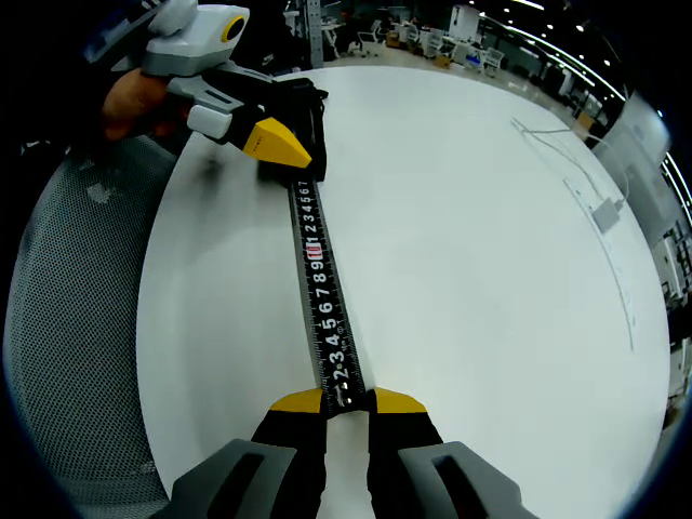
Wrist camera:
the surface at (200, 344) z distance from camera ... 13.3 cm
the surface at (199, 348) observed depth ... 13.2 cm
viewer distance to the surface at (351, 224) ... 16.6 cm
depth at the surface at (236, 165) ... 19.9 cm
